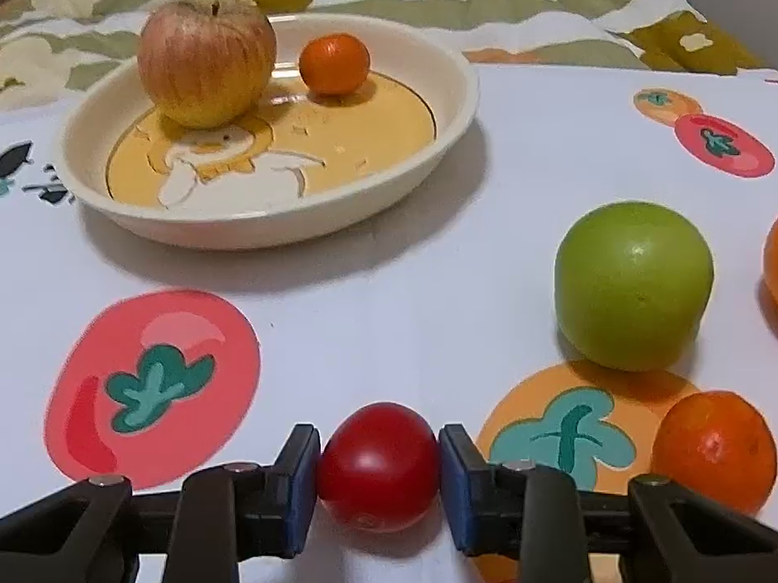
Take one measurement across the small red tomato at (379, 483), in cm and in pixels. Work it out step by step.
Real span ~ 2.9 cm
Edge pixels: (379, 402), (379, 532)
Apparent span = 532 - 402 = 130 px
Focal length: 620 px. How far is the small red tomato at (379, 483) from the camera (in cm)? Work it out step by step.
Distance from the camera = focal length * real span / apparent span = 620 * 2.9 / 130 = 13.8 cm
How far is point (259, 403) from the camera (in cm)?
18.8
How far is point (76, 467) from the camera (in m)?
0.172
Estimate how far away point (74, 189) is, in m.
0.217
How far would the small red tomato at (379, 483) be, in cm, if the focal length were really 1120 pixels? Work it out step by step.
Distance from the camera = focal length * real span / apparent span = 1120 * 2.9 / 130 = 25.0 cm
